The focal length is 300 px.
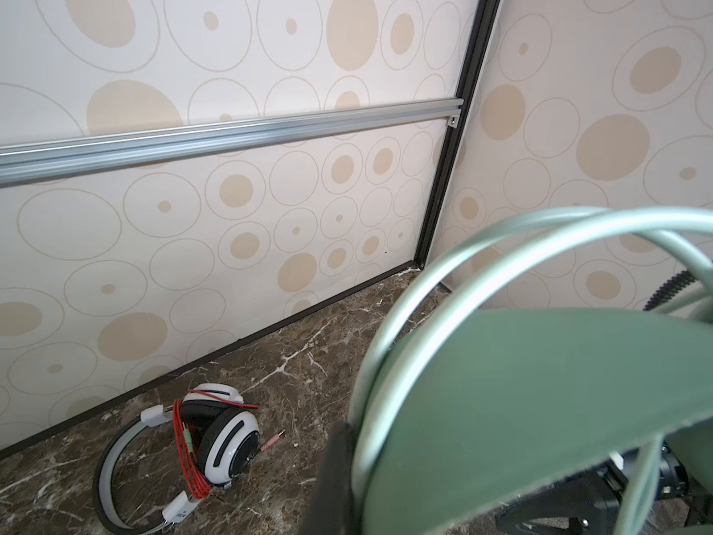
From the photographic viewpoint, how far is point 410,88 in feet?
2.03

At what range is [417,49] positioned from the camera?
57.9cm

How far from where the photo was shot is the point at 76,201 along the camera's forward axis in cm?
40.0

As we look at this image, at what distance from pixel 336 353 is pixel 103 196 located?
483 millimetres

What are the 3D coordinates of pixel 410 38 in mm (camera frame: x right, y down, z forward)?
(101, -399, 558)

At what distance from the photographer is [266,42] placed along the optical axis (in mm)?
428

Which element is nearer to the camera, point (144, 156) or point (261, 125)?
point (144, 156)

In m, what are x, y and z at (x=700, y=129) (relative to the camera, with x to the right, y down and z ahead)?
(0.512, -0.192, 0.442)

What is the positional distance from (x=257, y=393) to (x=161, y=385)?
18.6cm

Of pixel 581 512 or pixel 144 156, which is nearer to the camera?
pixel 581 512

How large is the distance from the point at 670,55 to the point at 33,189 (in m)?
0.89

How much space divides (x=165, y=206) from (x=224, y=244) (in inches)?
4.65

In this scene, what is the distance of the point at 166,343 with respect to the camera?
23.56 inches

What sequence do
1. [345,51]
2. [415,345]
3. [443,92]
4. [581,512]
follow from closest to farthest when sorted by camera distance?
[415,345] → [581,512] → [345,51] → [443,92]

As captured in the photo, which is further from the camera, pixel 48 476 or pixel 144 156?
pixel 48 476

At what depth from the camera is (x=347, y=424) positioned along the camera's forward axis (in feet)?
0.26

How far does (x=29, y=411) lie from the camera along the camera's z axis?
0.50m

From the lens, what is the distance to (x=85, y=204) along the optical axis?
1.335 ft

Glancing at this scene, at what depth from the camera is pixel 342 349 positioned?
68.3 centimetres

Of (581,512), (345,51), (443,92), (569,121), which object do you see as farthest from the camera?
(443,92)

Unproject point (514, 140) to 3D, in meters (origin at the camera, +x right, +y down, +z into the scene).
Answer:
(0.349, -0.262, 0.658)

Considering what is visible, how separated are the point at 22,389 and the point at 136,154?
0.42 metres

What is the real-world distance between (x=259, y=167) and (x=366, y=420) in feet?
1.72
